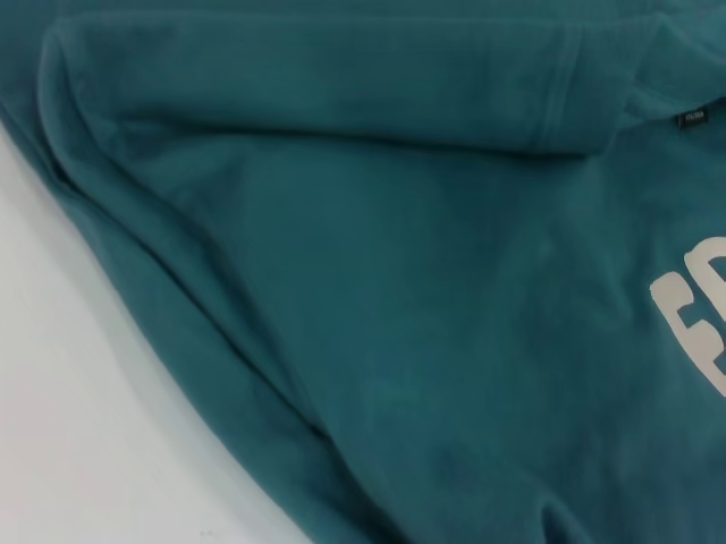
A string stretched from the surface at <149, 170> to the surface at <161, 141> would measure 12 mm.
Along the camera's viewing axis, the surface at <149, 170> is 231 mm out.
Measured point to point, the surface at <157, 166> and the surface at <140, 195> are 12 mm apart.
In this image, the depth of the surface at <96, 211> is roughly 226 mm.
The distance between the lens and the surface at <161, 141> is 236 mm.
